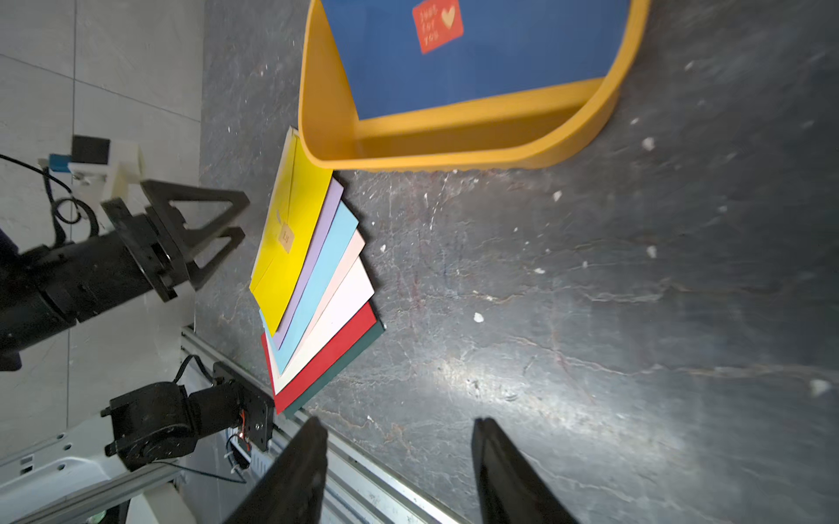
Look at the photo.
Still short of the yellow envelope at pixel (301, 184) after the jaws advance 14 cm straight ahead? Yes.
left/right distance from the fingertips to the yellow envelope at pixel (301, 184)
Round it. Left by 13 cm.
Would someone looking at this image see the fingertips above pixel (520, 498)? Yes.
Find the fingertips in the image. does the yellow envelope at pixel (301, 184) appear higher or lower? Higher.
